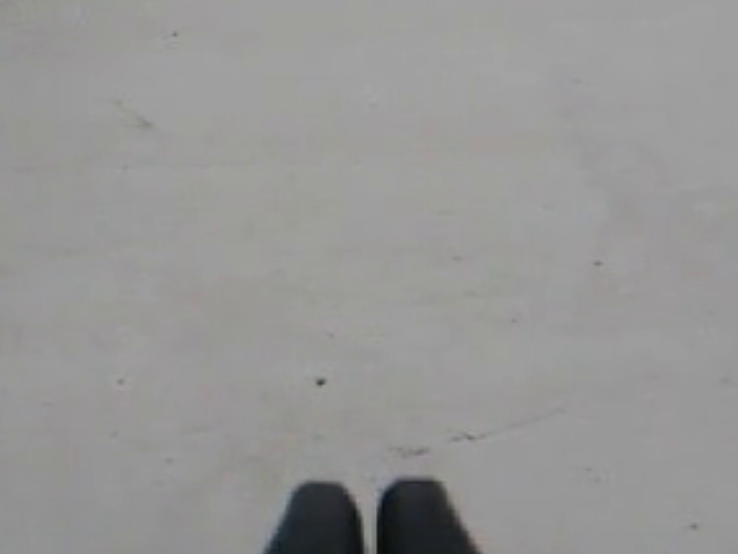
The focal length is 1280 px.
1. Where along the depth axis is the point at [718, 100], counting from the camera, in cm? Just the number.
49.2
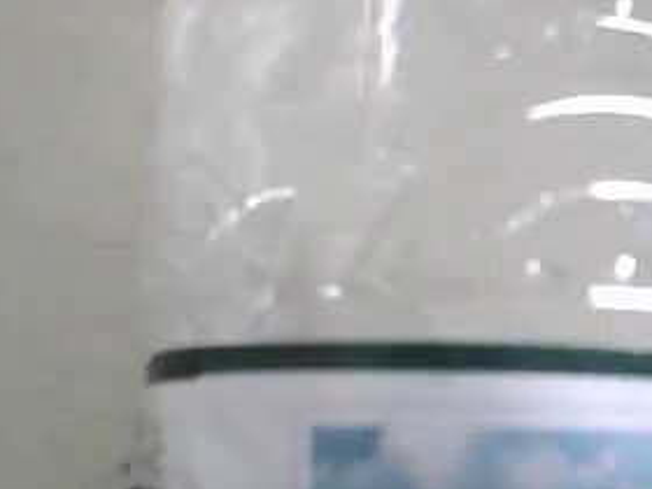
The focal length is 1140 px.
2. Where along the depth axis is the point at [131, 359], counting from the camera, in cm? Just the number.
17.0
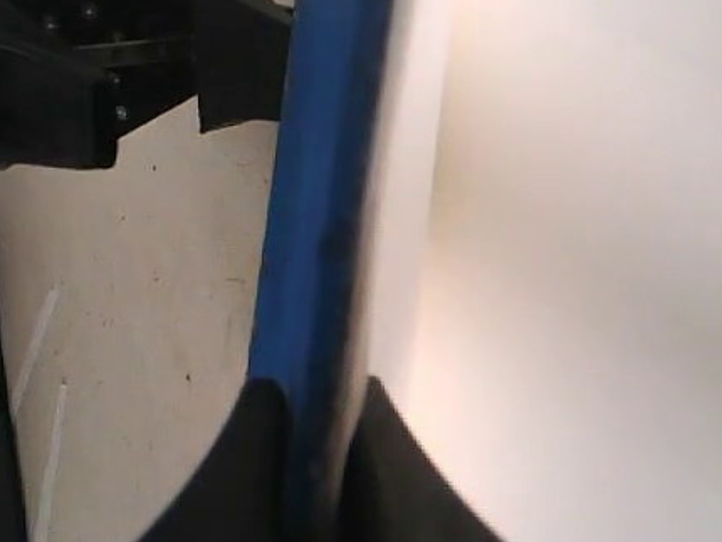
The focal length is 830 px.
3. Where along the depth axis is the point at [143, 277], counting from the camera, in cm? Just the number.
42.5
